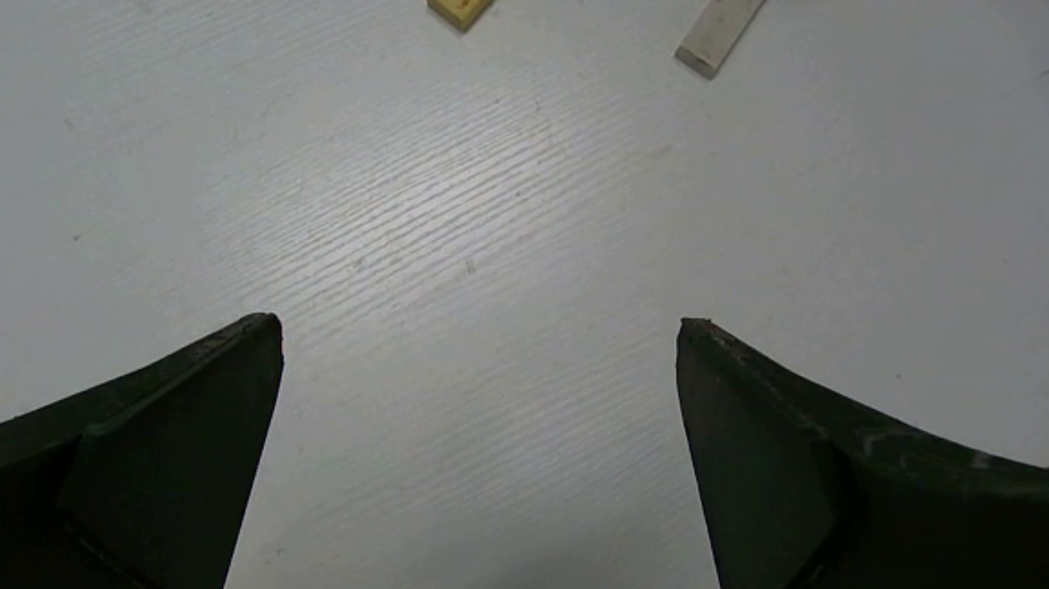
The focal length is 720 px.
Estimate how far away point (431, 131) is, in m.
0.327
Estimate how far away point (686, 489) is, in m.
0.309
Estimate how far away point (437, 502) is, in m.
0.302
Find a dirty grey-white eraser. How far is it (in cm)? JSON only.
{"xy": [729, 9], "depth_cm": 33.6}
